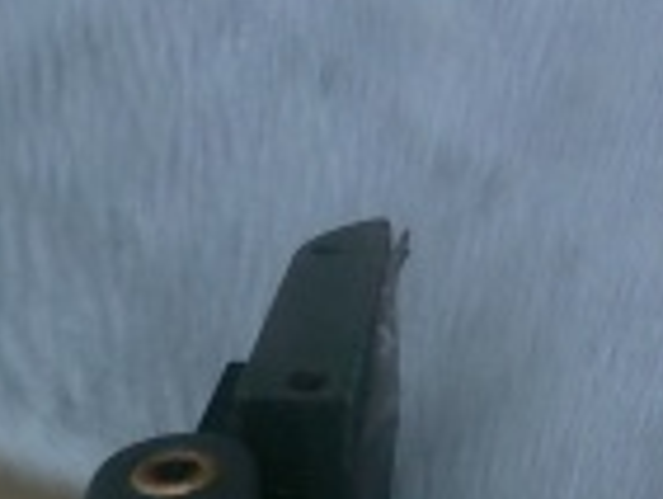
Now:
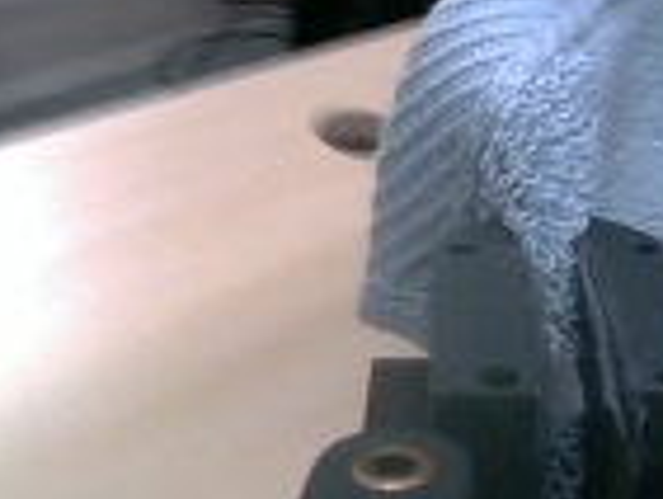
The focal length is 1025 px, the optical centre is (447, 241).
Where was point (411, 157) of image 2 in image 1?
moved
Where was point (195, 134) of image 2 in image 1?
out of view
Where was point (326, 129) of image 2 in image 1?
out of view
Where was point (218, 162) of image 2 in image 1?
out of view
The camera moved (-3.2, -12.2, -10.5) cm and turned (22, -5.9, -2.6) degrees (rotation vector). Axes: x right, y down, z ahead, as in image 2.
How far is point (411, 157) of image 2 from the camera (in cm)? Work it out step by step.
Match in image 1: it moved, so can't triangulate
Estimated depth ≈ 13.0 cm
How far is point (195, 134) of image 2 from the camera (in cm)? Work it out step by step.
Match in image 1: out of view, so can't triangulate
Estimated depth ≈ 52.4 cm
